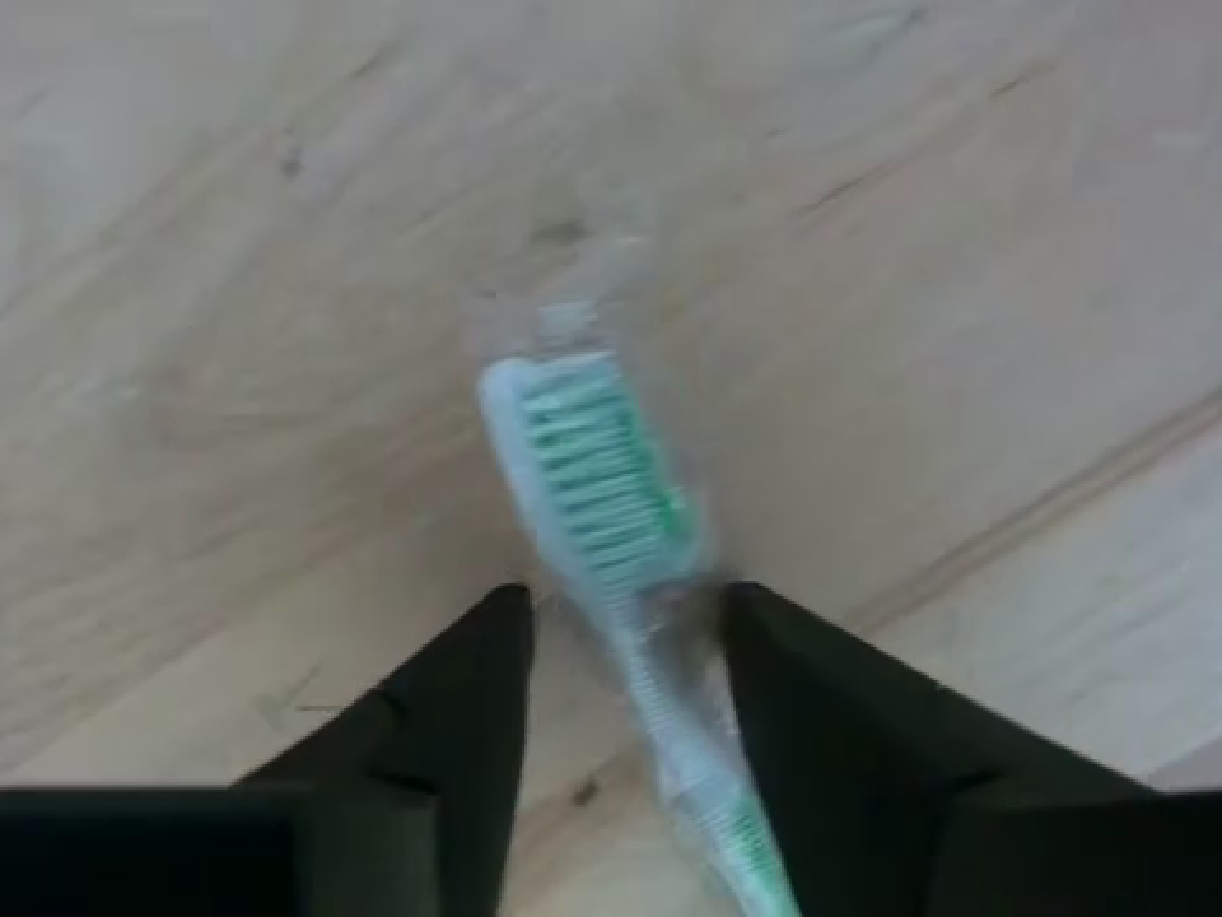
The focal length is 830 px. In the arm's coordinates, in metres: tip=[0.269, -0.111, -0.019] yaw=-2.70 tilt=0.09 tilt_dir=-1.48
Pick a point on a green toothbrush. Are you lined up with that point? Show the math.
Green toothbrush: pixel (599, 485)
Spot straight below the gripper: (619, 610)
Gap right in the image ≈ -0.004 m
Gap up in the image ≈ 0.021 m
Image right, in the arm's axes = (cos(yaw), sin(yaw)) = (cos(-2.70), sin(-2.70)) = (-0.904, -0.427)
Image up, in the arm's axes = (-sin(yaw), cos(yaw)) = (0.427, -0.904)
Move = gap right × image right + gap up × image up = -0.004 × (-0.904, -0.427) + 0.021 × (0.427, -0.904) = (0.013, -0.017) m
Target = tip + move = (0.269, -0.111) + (0.013, -0.017) = (0.282, -0.128) m
Distance to move = √(0.013² + (-0.017)²) = 0.021 m
Lined up (within 0.02 m)? 0.021 ≥ 0.02, so no
